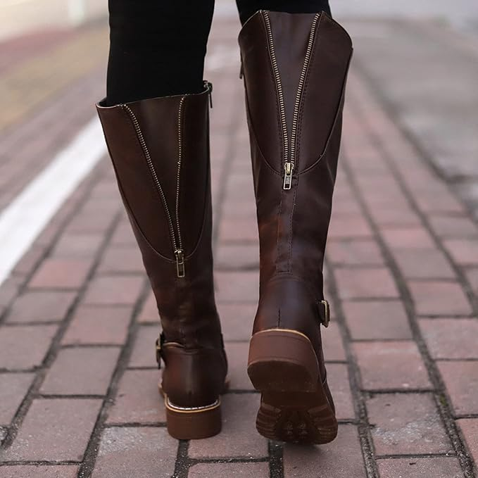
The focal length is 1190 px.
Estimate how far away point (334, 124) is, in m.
1.368
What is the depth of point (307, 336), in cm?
129.4
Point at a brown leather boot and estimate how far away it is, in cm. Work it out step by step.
Position in the image: (291, 211)
Edge pixels: (291, 440), (295, 14)
Size in the image = sqrt((295 - 291)^2 + (440 - 14)^2) = 426 px
Actual size: about 47.7 cm
Depth = focal length * actual size / size in the image = 1190 * 47.7 / 426 = 133.2 cm
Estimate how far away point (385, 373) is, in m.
1.614
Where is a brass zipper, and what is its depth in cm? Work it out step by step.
Position in the image: (278, 83)
Edge pixels: (267, 11), (289, 189)
Size in the image = sqrt((289 - 267)^2 + (189 - 11)^2) = 179 px
Actual size: about 20.0 cm
Depth = focal length * actual size / size in the image = 1190 * 20.0 / 179 = 133.0 cm
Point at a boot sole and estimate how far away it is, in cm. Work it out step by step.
Position in the image: (289, 388)
Edge pixels: (268, 330), (309, 443)
Size in the image = sqrt((309 - 268)^2 + (443 - 330)^2) = 120 px
Actual size: about 12.8 cm
Depth = focal length * actual size / size in the image = 1190 * 12.8 / 120 = 126.9 cm
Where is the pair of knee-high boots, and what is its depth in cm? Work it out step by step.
Position in the image: (284, 225)
Edge pixels: (214, 433), (256, 14)
Size in the image = sqrt((256 - 214)^2 + (433 - 14)^2) = 421 px
Actual size: about 47.5 cm
Depth = focal length * actual size / size in the image = 1190 * 47.5 / 421 = 134.3 cm
